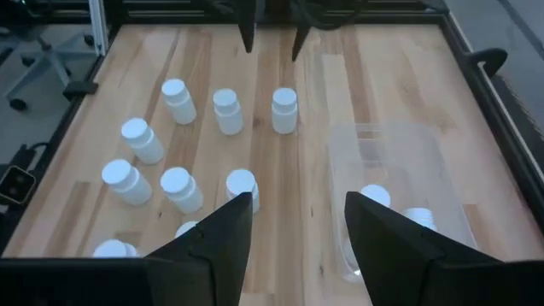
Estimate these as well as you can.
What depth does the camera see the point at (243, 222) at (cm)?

8.6

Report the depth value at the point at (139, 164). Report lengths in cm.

43.7

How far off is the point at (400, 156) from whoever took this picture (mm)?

436

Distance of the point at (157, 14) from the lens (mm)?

635

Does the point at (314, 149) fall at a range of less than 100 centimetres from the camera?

Yep

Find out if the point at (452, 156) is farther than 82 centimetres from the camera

Nope

